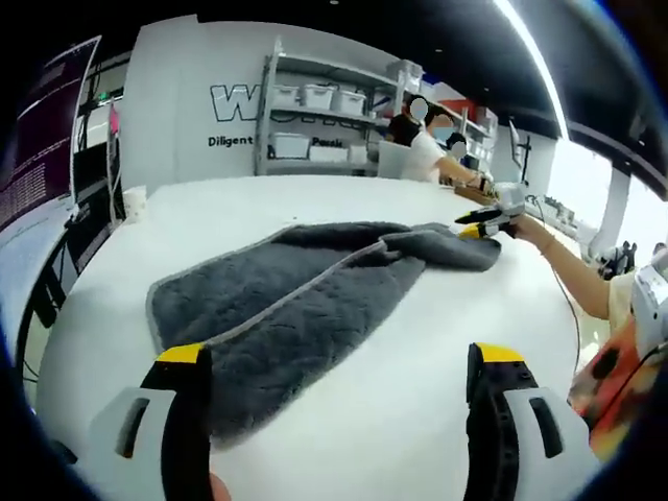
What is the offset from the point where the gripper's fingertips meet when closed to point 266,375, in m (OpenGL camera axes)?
(-0.057, -0.053, -0.031)

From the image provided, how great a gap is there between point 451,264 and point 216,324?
0.379 m

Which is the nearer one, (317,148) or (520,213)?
(520,213)

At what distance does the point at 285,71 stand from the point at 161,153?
5.532 feet

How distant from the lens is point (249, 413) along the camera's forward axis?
0.122 meters

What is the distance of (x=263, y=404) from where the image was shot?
13.3 cm

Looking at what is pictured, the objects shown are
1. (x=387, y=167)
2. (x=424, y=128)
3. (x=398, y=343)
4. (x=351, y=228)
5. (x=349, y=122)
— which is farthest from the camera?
(x=349, y=122)

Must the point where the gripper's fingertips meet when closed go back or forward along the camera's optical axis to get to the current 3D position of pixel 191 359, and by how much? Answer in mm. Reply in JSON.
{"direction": "back", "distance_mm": 45}

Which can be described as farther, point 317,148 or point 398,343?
point 317,148

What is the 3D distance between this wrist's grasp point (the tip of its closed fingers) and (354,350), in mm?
91

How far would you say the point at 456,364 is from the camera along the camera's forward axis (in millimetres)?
184

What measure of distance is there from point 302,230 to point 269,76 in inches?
77.13

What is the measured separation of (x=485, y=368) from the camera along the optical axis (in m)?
0.069

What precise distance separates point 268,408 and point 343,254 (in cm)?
26.2

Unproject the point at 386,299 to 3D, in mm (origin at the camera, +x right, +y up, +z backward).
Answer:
(60, -61, -267)

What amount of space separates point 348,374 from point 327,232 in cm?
24.0

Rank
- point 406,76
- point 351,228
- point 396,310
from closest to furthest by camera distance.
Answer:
1. point 396,310
2. point 351,228
3. point 406,76

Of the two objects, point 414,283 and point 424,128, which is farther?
point 424,128

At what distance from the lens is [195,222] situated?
424 millimetres

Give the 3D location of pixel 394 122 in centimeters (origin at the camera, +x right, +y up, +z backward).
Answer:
(55.3, 127.1, -189.6)

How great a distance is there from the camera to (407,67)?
200.1 centimetres

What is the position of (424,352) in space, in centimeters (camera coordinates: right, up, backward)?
(8.9, -10.7, -20.1)

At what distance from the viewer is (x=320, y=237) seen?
37.0 cm

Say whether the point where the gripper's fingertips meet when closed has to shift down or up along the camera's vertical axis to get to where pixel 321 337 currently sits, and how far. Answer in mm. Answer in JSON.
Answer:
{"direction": "down", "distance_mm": 32}

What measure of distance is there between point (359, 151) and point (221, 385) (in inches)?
108.53

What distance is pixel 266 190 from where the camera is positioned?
28.24 inches

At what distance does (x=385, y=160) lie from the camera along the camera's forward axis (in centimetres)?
177.2
